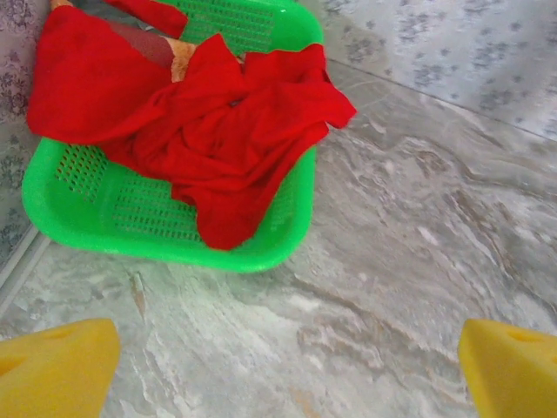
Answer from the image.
> I need the basket at column 88, row 202 at the red cloth at column 223, row 132. Do I move it left or right in the picture?
right
> If the gripper moves 5.4 inches straight forward, do its fingertips overshoot the position level with the basket at column 88, row 202? Write 1 for yes and 0 for no.
0
> Picture-wise, does getting the red cloth at column 223, row 132 to the basket at column 88, row 202 require moving it down or up?
down
